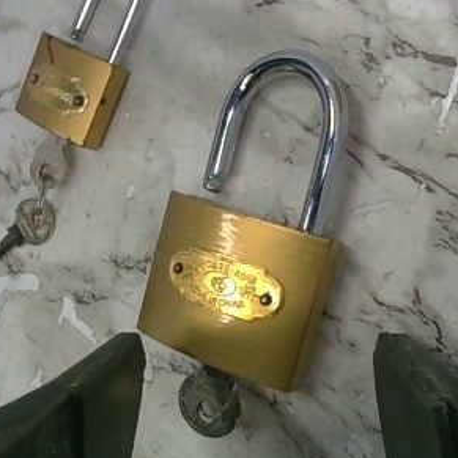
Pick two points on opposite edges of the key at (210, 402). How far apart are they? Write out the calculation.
Real size ≈ 1.8 cm
Endpoints: (178, 402), (240, 402)
Size in pixels = 240 − 178 = 62 px
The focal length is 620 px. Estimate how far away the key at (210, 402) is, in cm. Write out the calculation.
Depth = focal length × real size ÷ size in pixels = 620 × 1.8 ÷ 62 = 18.0 cm
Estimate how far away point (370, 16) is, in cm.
15.6
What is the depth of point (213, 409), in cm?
16.8
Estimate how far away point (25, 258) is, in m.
0.20
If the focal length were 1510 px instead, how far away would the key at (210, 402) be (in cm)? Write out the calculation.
Depth = focal length × real size ÷ size in pixels = 1510 × 1.8 ÷ 62 = 43.8 cm
